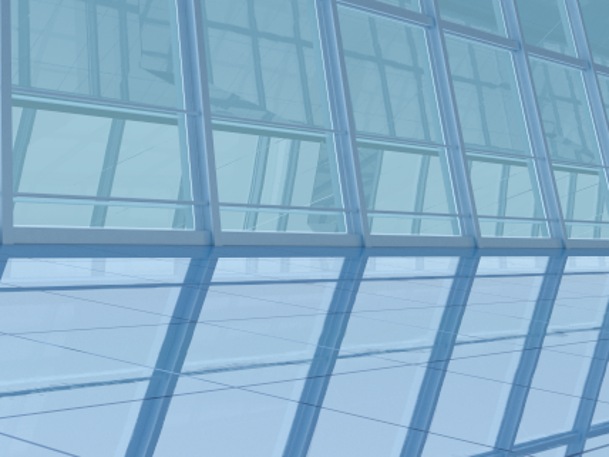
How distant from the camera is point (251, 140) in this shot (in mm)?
45143

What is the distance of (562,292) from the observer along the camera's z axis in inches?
330

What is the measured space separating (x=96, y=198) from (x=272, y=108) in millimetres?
35905

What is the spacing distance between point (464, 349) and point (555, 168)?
106 feet

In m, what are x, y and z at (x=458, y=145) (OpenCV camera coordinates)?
(1.59, -0.79, 13.08)

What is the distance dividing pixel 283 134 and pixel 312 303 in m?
37.9

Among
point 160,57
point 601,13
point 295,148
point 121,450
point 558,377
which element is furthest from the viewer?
point 160,57

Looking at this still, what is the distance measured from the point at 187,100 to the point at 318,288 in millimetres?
3203

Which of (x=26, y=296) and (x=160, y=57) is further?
(x=160, y=57)

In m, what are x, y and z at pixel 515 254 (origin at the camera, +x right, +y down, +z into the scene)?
(2.02, 0.23, 12.41)

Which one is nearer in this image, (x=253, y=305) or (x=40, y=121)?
(x=253, y=305)

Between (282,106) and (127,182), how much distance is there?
799 centimetres

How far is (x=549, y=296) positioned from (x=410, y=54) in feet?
108

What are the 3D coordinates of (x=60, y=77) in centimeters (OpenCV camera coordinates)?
(-1004, -586, 5132)

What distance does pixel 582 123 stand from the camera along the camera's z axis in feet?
121

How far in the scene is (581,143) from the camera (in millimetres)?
36618

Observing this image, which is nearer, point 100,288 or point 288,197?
point 100,288

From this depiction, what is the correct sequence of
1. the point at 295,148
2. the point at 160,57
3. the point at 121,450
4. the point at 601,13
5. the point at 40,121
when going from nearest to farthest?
the point at 121,450
the point at 601,13
the point at 295,148
the point at 160,57
the point at 40,121

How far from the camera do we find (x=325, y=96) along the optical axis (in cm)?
4282

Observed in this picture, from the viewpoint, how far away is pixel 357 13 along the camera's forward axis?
4230 centimetres

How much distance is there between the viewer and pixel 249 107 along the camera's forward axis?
45.3 metres

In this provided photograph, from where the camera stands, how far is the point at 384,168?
133 feet

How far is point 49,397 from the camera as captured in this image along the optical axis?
354 cm
